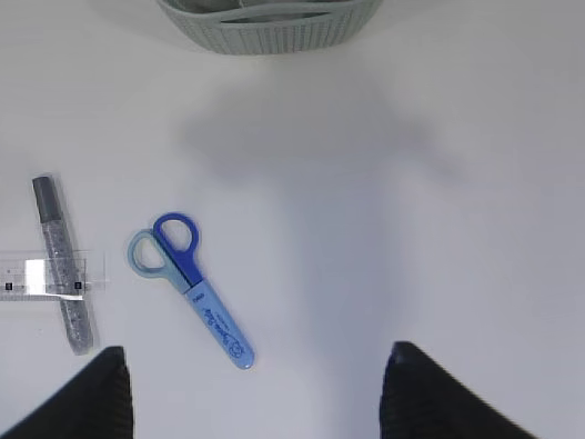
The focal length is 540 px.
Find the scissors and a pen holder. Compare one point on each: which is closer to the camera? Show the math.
Scissors: at (179, 269), depth ≈ 38.8 cm
Pen holder: at (276, 27), depth ≈ 32.2 cm
Depths: 32.2 < 38.8
Closer: pen holder
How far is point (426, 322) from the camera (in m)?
0.38
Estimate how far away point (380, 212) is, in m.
0.38
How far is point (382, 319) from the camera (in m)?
0.38
